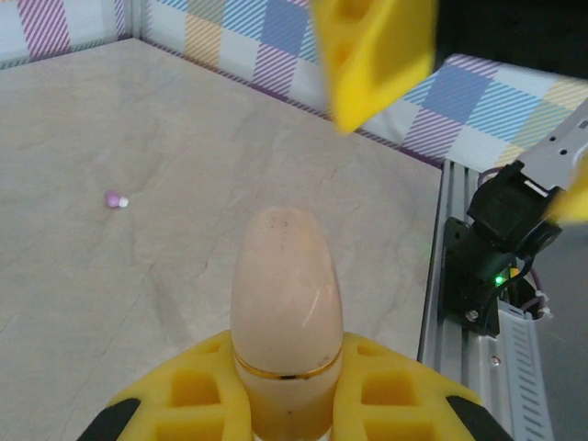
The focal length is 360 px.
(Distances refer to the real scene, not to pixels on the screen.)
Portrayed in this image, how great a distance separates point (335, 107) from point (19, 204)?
0.413m

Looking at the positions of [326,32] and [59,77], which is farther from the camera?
[59,77]

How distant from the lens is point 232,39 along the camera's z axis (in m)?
0.760

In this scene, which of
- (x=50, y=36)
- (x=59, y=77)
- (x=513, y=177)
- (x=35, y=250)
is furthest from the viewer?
(x=50, y=36)

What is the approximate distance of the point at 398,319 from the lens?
39.3 cm

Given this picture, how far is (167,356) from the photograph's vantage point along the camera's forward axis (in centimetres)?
30.2

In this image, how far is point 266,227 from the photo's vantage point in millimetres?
82

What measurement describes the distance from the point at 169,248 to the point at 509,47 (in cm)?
34.3

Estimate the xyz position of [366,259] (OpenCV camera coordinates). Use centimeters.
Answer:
(9.6, 4.7, 45.1)

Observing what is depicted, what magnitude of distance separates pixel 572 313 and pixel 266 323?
1.848 feet

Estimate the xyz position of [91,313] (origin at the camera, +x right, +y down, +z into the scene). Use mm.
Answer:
(-172, 80, 312)

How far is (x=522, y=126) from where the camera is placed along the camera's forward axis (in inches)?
25.45

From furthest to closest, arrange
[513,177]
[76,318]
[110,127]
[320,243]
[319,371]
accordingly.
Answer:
[110,127], [513,177], [76,318], [320,243], [319,371]

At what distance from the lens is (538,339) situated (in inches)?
16.60

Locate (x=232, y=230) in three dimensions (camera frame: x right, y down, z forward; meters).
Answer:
(-0.066, 0.010, 0.430)

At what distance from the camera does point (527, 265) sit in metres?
0.417

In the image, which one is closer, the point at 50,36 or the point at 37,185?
the point at 37,185

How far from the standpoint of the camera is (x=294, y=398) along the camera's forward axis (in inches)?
2.45

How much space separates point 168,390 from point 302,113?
69.6 centimetres

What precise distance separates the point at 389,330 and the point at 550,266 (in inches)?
12.98

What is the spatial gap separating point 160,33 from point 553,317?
907 mm

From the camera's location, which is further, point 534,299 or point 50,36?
point 50,36

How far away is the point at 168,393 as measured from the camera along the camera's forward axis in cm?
6.2
